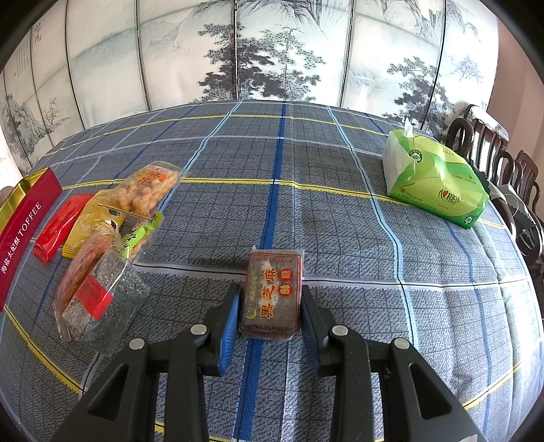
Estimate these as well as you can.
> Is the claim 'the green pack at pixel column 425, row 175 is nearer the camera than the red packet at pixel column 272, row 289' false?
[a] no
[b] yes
[b]
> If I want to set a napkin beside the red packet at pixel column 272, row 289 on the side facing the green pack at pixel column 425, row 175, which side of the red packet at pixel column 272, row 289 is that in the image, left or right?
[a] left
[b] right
[b]
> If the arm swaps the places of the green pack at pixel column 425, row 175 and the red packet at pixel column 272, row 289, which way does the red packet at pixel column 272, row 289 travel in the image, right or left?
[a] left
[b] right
[b]
